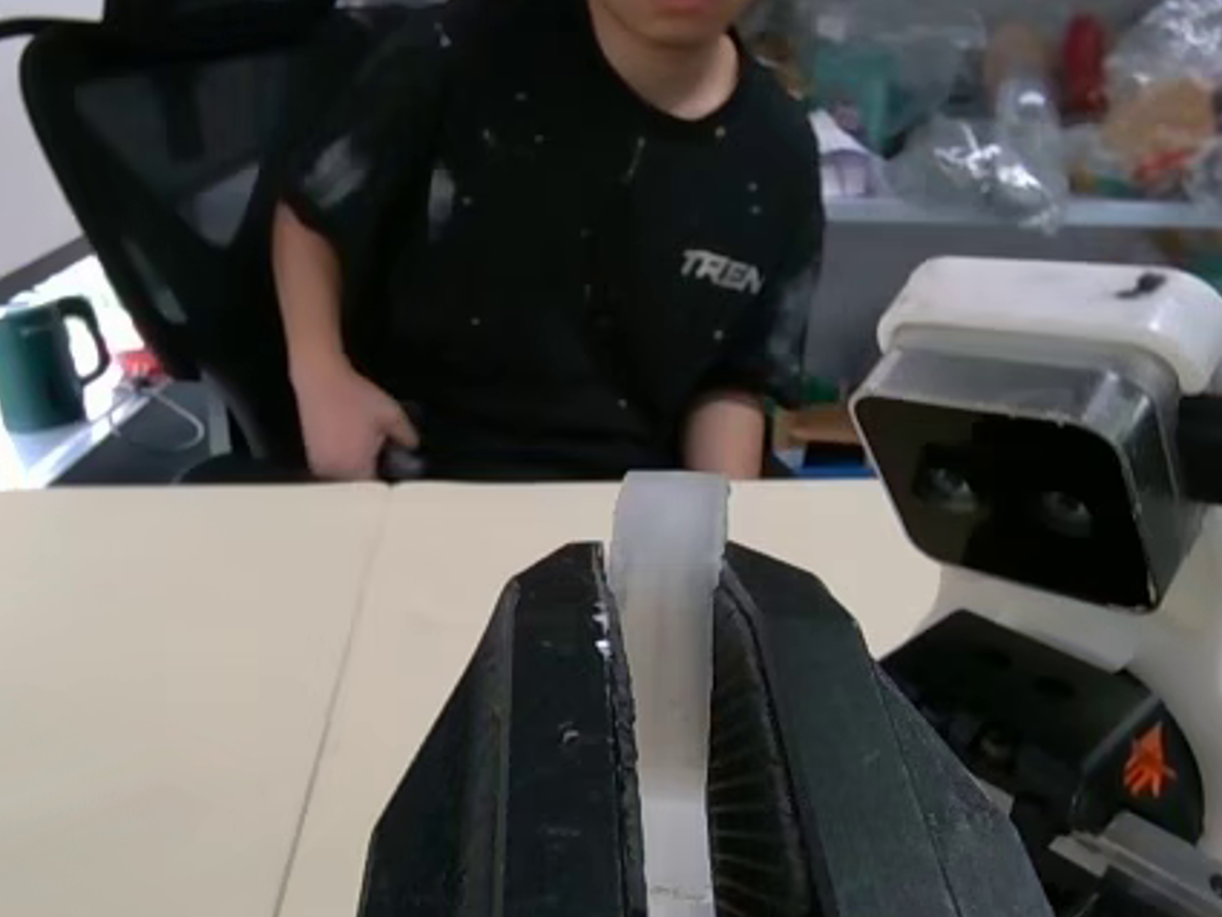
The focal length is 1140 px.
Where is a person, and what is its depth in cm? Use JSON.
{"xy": [622, 173], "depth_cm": 91.7}
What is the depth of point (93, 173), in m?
0.981
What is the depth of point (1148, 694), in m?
0.172
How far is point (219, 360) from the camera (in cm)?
105.3
